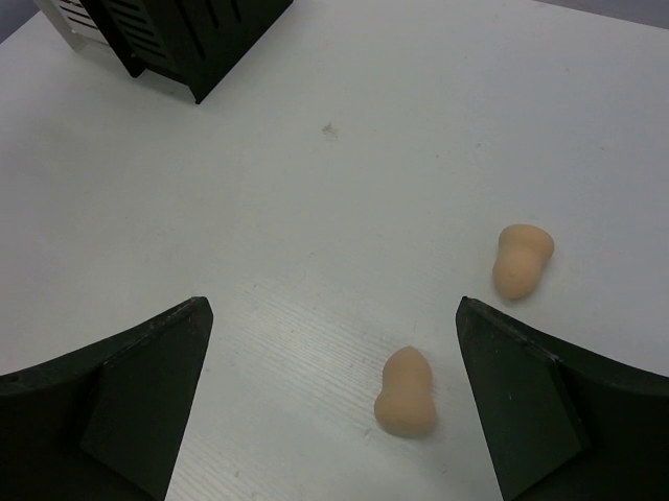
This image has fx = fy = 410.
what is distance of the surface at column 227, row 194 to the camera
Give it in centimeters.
38.3
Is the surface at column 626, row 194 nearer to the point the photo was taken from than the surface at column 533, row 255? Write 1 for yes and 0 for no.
0
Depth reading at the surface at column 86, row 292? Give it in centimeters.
35.5
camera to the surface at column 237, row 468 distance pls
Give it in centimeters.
28.0
